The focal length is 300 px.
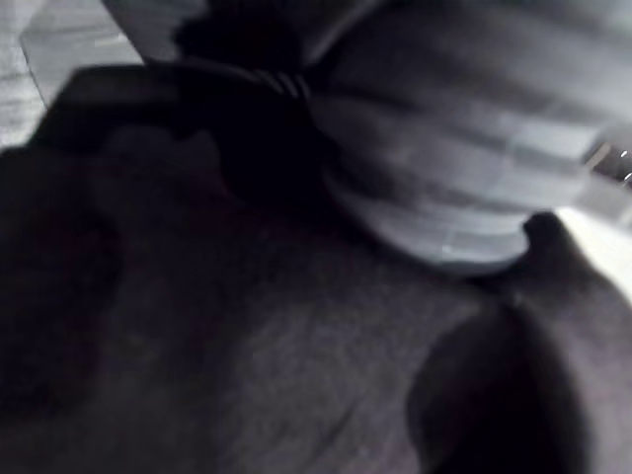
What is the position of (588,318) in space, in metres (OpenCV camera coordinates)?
(0.064, 0.018, 0.071)

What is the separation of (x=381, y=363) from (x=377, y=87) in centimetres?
5.8

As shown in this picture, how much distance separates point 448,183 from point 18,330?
8.5 cm

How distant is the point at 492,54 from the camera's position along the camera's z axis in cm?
5.4

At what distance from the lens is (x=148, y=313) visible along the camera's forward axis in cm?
6.6

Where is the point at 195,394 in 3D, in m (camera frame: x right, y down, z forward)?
(-0.026, 0.031, 0.061)

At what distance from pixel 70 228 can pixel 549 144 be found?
0.106 meters

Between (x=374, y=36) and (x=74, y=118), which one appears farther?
(x=74, y=118)

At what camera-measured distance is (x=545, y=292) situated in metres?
0.073

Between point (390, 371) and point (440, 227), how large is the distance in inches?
1.31

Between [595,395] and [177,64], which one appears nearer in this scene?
[595,395]

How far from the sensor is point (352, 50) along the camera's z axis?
0.206 feet

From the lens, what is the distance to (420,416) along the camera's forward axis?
0.061 m

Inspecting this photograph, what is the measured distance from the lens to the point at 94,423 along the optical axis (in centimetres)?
7.2

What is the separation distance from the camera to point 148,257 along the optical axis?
0.239 feet

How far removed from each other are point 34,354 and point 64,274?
0.053 ft

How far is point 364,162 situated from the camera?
6.6 cm

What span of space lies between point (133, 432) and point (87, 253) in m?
0.040

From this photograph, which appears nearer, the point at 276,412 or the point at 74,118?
the point at 276,412

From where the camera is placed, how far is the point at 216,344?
2.52 inches

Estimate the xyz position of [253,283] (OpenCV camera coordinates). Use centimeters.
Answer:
(-1.6, 0.9, 6.9)
